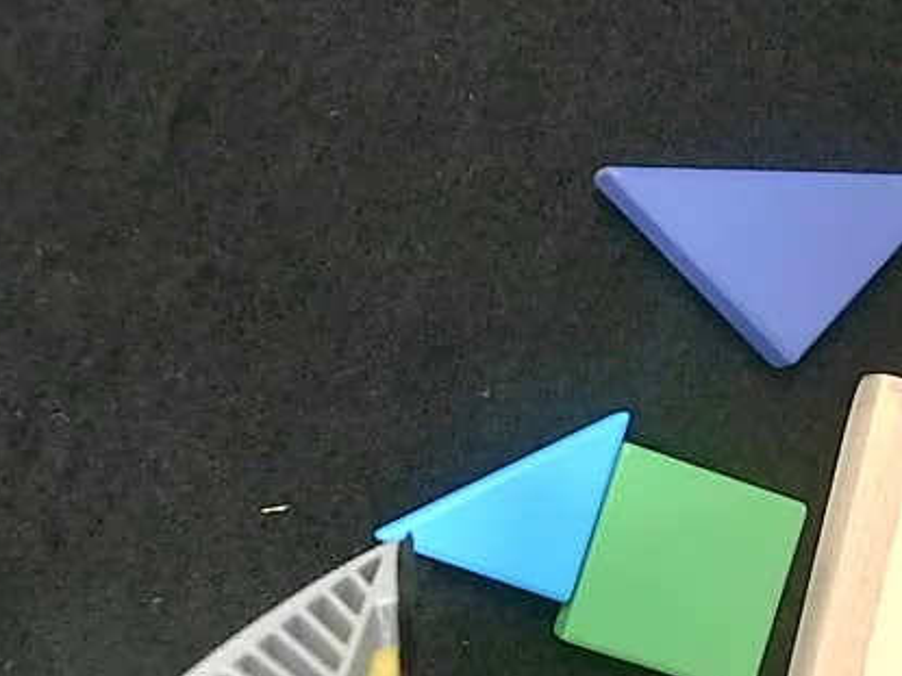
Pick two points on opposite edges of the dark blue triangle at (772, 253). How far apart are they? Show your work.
Physical span: about 3.3 cm
Opposite edges: (769, 363), (775, 170)
Apparent span = sqrt((775 - 769)^2 + (363 - 170)^2) = 193 px
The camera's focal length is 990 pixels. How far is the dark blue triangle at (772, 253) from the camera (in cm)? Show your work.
Depth = focal length * physical span / apparent span = 990 * 3.3 / 193 = 16.9 cm
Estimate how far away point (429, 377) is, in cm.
16.8
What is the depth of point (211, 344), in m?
0.16
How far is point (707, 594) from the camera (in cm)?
16.5
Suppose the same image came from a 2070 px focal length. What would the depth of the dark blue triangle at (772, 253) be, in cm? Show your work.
Depth = focal length * physical span / apparent span = 2070 * 3.3 / 193 = 35.4 cm
